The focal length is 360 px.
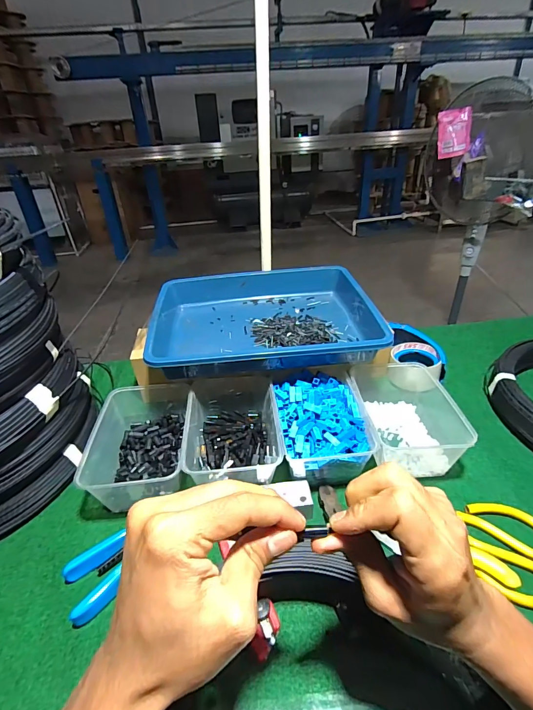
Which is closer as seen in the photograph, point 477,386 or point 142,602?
point 142,602

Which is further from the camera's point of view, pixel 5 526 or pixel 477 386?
pixel 477 386

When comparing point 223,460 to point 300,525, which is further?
point 223,460

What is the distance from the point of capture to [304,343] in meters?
0.564

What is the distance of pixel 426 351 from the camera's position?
0.620 metres

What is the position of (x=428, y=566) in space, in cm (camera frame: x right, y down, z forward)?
(8.4, 10.9, 18.6)

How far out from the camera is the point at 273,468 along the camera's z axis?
1.465 ft

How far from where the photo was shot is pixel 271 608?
34.0cm

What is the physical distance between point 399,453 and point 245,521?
1.199 ft

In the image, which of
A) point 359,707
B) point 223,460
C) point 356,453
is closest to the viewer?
point 359,707

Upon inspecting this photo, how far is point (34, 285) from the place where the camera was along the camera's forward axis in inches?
16.28

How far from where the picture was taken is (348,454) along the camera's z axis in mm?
432

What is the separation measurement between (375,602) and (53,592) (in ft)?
1.143

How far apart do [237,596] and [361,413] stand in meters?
0.336

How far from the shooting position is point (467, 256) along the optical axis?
146.7 cm

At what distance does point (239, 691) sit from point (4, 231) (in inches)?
19.30

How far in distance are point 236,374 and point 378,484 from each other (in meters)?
0.358

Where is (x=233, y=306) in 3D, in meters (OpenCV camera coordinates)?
(-0.064, -0.091, 0.685)

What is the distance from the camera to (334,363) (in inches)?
21.90

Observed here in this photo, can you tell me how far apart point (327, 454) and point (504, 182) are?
2.052 ft

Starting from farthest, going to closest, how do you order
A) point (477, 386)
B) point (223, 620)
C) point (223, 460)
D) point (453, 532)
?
point (477, 386), point (223, 460), point (453, 532), point (223, 620)

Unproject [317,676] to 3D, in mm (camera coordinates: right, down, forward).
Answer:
(43, 272, 304)

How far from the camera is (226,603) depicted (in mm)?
173
